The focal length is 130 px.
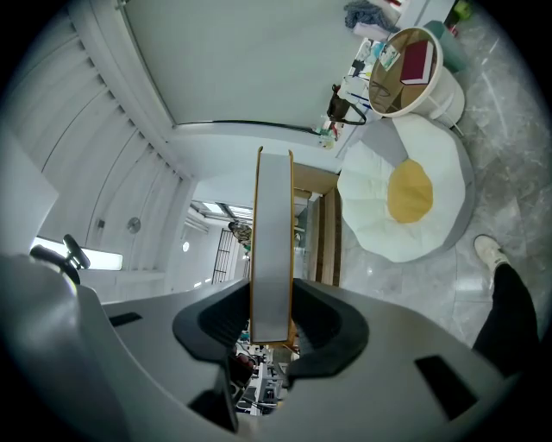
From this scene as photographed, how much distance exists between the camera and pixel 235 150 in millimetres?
1739

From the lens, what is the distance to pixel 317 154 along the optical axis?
159.1cm

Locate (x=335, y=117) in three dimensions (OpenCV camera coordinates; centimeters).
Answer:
(64.6, -108.7, 111.5)

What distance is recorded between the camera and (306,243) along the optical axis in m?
2.422

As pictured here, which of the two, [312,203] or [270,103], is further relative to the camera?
[312,203]

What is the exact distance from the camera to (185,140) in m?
1.526

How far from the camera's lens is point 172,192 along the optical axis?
86.02 inches

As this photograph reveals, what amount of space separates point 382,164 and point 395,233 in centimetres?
50.4

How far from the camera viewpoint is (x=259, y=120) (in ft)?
4.750

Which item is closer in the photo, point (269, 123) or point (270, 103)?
point (270, 103)

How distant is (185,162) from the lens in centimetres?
205.3

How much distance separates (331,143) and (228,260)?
652.2 centimetres

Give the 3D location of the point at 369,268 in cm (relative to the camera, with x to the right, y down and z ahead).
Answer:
(90.1, 47.0, 104.7)

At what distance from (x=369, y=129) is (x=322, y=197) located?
170.2 centimetres

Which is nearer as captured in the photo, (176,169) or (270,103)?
(270,103)

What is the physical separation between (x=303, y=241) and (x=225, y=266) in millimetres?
5147

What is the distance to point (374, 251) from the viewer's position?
0.717 m

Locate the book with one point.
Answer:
[273, 251]
